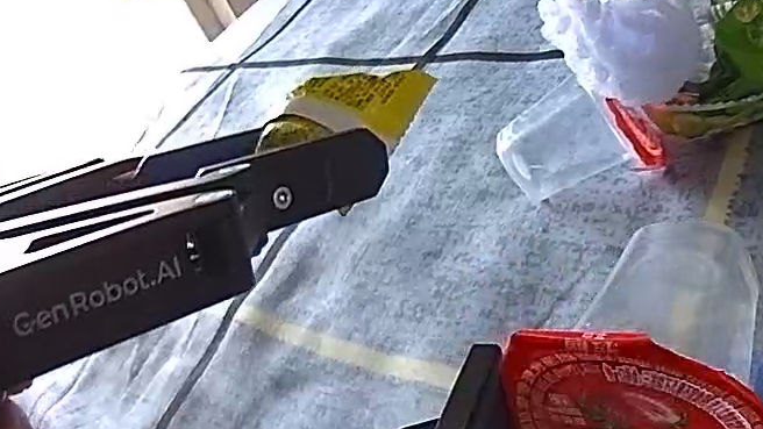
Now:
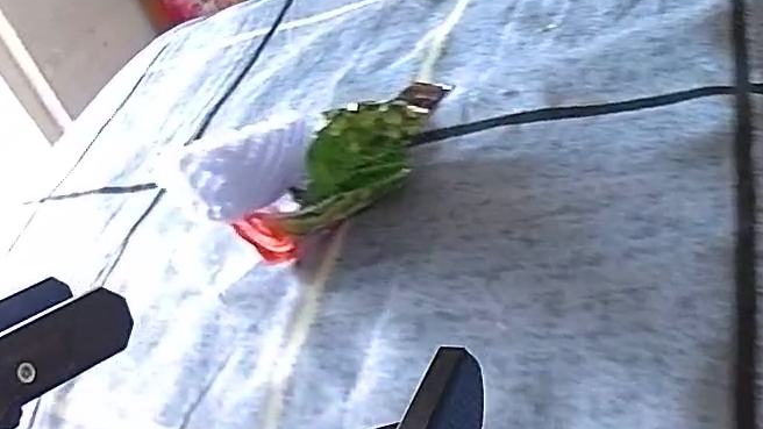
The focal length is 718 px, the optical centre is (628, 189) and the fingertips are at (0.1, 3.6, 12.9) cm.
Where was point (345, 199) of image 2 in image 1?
out of view
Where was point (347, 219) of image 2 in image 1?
[747, 127]
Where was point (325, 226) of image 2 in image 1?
[720, 131]
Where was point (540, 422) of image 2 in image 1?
out of view
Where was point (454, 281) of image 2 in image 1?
out of view
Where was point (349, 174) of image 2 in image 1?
out of view
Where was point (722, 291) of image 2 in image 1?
out of view
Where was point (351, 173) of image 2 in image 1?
out of view
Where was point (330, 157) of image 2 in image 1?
[743, 46]
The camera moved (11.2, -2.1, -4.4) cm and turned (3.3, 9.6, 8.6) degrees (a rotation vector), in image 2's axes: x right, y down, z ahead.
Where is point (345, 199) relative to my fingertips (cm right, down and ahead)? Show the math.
In image 1: out of view, so can't triangulate
Depth by eye ≈ 26.5 cm
Right of the camera ≈ -11.0 cm
Down from the camera ≈ 0.4 cm
From the fingertips = (right, down, depth) − fingertips = (-11.0, 0.4, 26.5) − (0.1, 3.6, 12.9) = (-11.1, -3.2, 13.6) cm
Would closing now pinch that exact spot? no
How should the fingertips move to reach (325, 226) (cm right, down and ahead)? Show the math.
In image 1: (720, 131)
Lens distortion: too large to triangulate
Depth by eye ≈ 27.2 cm
Right of the camera ≈ -12.3 cm
Down from the camera ≈ 1.5 cm
From the fingertips = (right, down, depth) − fingertips = (-12.3, 1.5, 27.2) − (0.1, 3.6, 12.9) = (-12.4, -2.1, 14.3) cm
Would closing now pinch that exact spot? no
